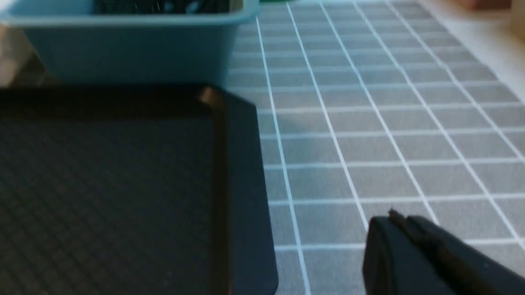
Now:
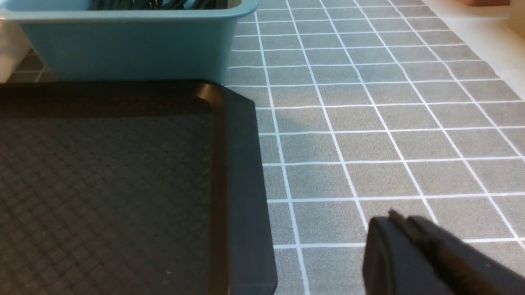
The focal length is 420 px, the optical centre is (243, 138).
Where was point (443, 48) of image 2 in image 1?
[444, 51]
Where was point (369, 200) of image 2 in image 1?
[370, 202]
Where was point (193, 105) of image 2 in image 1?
[194, 108]
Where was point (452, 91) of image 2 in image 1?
[453, 94]
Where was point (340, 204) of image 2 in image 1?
[342, 206]
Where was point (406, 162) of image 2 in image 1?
[407, 164]
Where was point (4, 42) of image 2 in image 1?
[7, 47]
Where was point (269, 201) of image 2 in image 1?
[270, 202]
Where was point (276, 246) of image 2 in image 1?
[277, 247]
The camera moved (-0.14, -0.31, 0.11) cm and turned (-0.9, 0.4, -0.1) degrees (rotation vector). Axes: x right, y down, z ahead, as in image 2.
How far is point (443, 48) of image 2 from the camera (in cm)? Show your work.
In image 1: (444, 51)
Lens distortion: small
Without the rotation = (444, 51) rotated by (0.9, -0.4, 0.1) degrees = (441, 45)
Parallax in y = 45 - 48 = -3 px, too small to triangulate
Estimated depth ≈ 46.3 cm
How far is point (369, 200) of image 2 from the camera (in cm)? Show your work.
In image 1: (370, 202)
Lens distortion: small
Without the rotation = (370, 202) rotated by (0.9, -0.4, 0.1) degrees = (366, 195)
Parallax in y = 195 - 200 = -5 px, too small to triangulate
Estimated depth ≈ 29.7 cm
